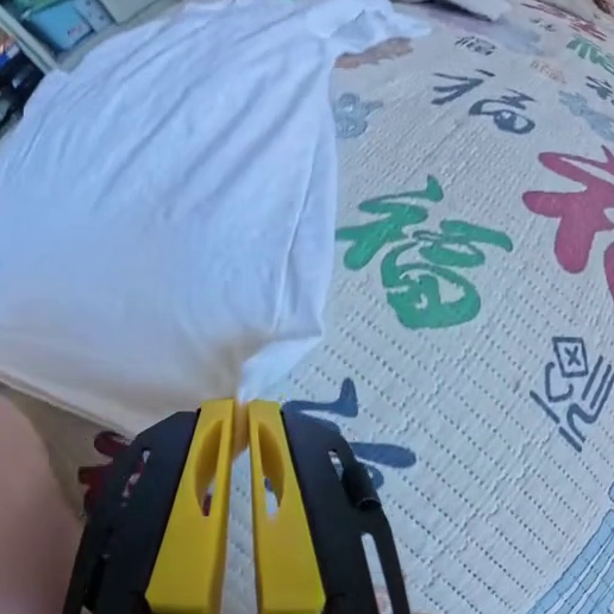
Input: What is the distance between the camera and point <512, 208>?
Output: 240 mm
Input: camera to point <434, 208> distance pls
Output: 244 mm
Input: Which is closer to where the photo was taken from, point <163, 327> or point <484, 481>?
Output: point <484, 481>
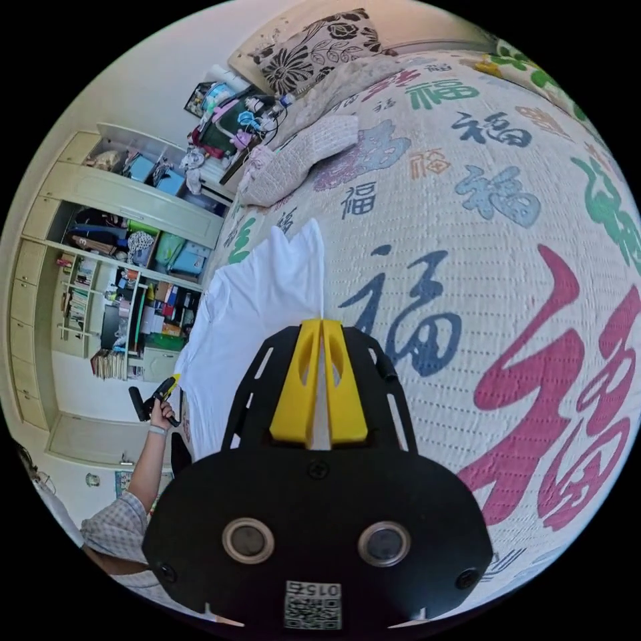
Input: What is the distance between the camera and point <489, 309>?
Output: 107 mm
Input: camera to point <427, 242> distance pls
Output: 149 mm
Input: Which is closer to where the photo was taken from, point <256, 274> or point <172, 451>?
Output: point <256, 274>
